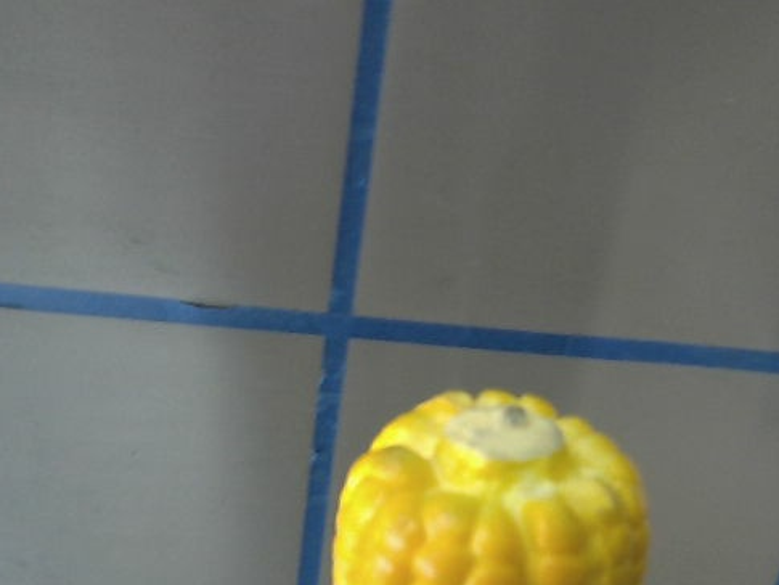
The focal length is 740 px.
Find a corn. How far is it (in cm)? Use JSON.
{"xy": [492, 526], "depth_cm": 10.2}
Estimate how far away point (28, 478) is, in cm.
30.1
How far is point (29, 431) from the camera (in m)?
0.294
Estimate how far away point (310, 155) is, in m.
0.265
